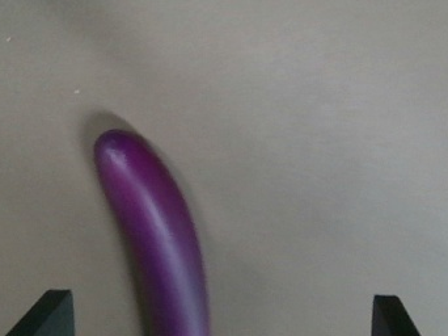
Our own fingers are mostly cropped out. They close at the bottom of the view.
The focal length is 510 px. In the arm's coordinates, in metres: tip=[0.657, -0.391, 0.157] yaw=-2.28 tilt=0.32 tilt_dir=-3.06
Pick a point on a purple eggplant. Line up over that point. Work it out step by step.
Purple eggplant: at (144, 197)
Spot straight below the gripper: (178, 158)
Gap right in the picture: about -0.022 m
Gap up in the picture: about -0.006 m
Picture right, in the arm's axes = (cos(yaw), sin(yaw)) = (cos(-2.28), sin(-2.28)) = (-0.651, -0.759)
Picture up, in the arm's axes = (-sin(yaw), cos(yaw)) = (0.759, -0.651)
Move = gap right * picture right + gap up * picture up = -0.022 * (-0.651, -0.759) + (-0.006) * (0.759, -0.651) = (0.010, 0.021) m
Target = tip + move = (0.657, -0.391) + (0.010, 0.021) = (0.667, -0.370) m
Distance to move = sqrt(0.010^2 + 0.021^2) = 0.023 m
Lined up before moving (within 0.02 m)? 0.023 >= 0.02, so no
